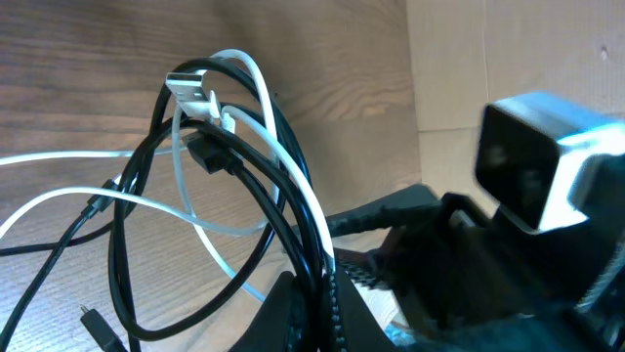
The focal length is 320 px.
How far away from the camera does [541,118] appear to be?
111mm

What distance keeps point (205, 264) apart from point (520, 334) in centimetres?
30.6

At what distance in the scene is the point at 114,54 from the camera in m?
0.273

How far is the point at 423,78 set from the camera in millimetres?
790

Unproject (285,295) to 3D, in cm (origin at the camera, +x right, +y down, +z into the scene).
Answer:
(-0.7, 2.8, 7.5)

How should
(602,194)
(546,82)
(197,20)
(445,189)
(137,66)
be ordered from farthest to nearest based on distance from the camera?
1. (445,189)
2. (546,82)
3. (197,20)
4. (137,66)
5. (602,194)

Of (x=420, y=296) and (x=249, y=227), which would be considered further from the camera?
(x=249, y=227)

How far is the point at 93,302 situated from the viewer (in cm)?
26.1

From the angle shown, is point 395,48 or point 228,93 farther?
point 395,48

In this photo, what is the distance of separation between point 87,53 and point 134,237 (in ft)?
0.525

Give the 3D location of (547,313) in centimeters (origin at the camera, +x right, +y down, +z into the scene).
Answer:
(8.5, 5.0, 11.4)

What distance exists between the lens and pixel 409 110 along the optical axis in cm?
78.3

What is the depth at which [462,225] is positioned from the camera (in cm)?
16.1

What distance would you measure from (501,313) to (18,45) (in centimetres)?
33.6

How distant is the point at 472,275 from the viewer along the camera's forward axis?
5.53 inches

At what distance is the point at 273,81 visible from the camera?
0.423 meters

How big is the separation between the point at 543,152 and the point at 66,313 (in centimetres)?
32.7
